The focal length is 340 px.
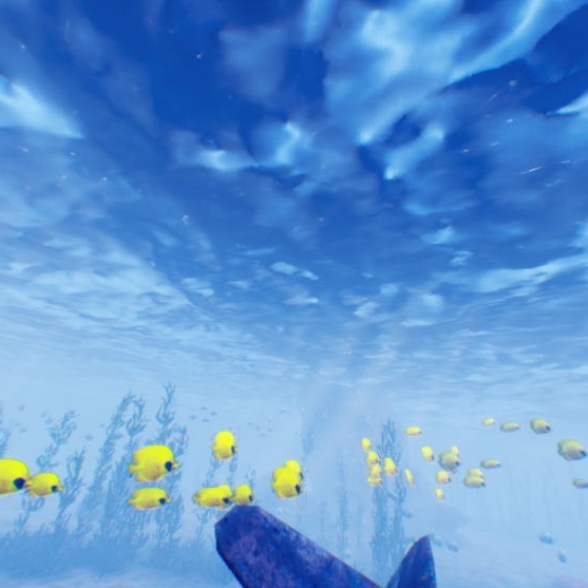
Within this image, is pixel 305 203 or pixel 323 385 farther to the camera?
pixel 323 385

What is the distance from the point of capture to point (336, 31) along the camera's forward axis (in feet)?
22.0

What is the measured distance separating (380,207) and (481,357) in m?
16.9

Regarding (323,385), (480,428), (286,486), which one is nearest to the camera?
(286,486)

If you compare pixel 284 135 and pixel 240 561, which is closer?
pixel 240 561

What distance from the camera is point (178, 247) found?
14439 millimetres

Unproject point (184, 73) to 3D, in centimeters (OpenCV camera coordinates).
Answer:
(-246, -495, 781)

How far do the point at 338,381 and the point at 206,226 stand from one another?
985 inches

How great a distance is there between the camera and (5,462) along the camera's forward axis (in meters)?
4.65

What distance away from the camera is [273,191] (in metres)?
10.8

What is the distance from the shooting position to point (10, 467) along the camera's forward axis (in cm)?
464

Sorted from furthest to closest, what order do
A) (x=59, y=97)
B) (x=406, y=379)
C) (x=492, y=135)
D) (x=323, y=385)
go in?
(x=323, y=385), (x=406, y=379), (x=59, y=97), (x=492, y=135)

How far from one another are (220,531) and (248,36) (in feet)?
28.3

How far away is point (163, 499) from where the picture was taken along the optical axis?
5.84 metres

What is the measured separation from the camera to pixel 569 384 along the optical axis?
2595 centimetres

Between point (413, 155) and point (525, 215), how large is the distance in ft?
14.6

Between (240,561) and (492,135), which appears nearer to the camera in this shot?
(240,561)

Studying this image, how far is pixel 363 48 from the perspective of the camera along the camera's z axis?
6.90 meters

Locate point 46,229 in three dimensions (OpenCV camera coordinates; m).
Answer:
(-10.29, -2.66, 14.37)

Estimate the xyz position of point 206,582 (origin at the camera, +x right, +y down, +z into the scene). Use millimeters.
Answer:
(-3788, 12513, 14337)

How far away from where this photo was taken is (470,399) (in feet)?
113

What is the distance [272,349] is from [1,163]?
19109 mm

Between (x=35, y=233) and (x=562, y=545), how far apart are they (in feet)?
172
